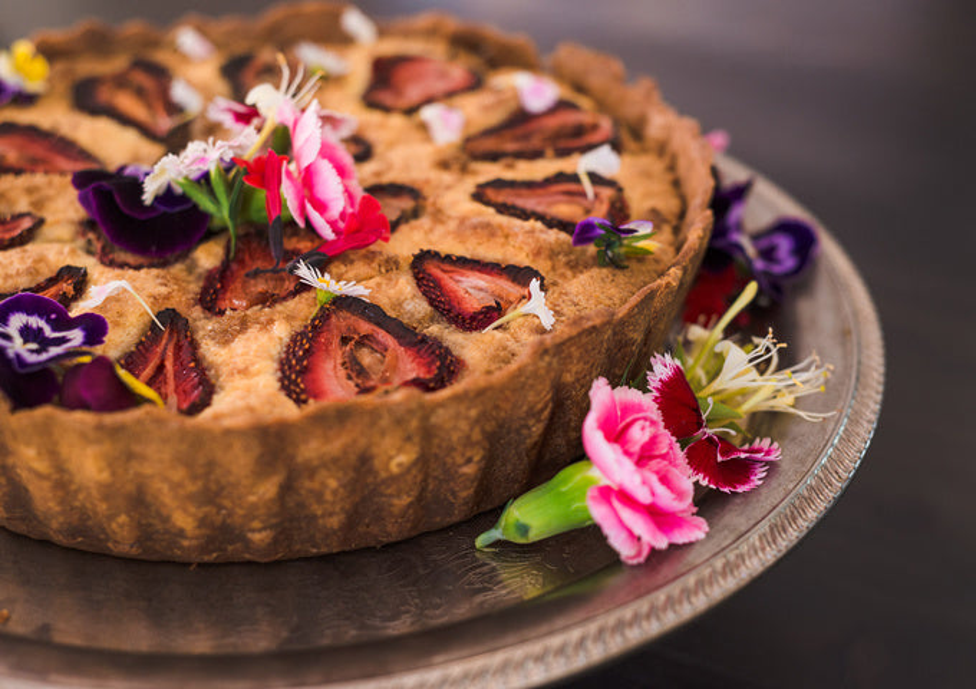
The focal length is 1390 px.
**Planning a pinch grasp on the green flower stem at 546,508: how wide is it? Round it.**
1 centimeter

**Distance, the white flower at 194,162 to the caramelized strawberry slice at 360,355?
(A) 6 centimeters
(B) 4 centimeters**
A

**I want the one farther from the camera, the purple viola flower at 137,216 or the pink flower at 637,475.
(A) the pink flower
(B) the purple viola flower**
B

**The caramelized strawberry slice at 360,355 — real length? Round it.**
4 centimeters

**Longest visible extent of the green flower stem at 546,508?
(A) 4 centimeters
(B) 3 centimeters**
B

**Estimate the camera's range to the green flower stem at 546,508.
(A) 6 centimeters
(B) 10 centimeters
(C) 17 centimeters
(D) 28 centimeters**
D

